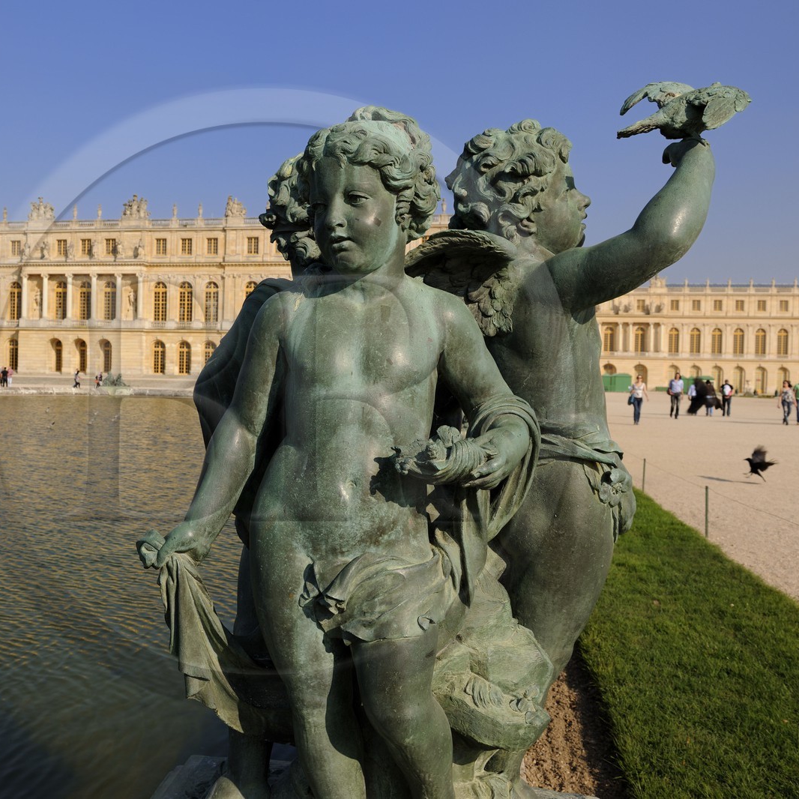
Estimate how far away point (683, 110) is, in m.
2.128
